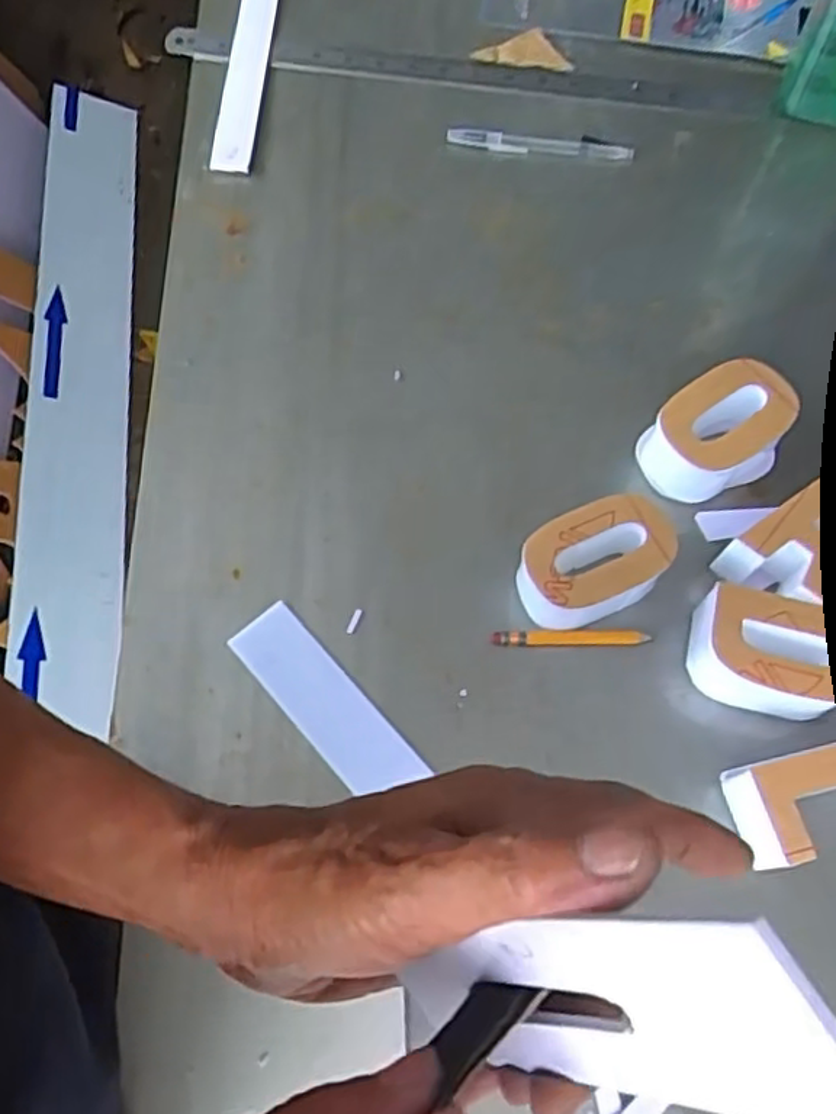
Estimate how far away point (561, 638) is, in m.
0.488
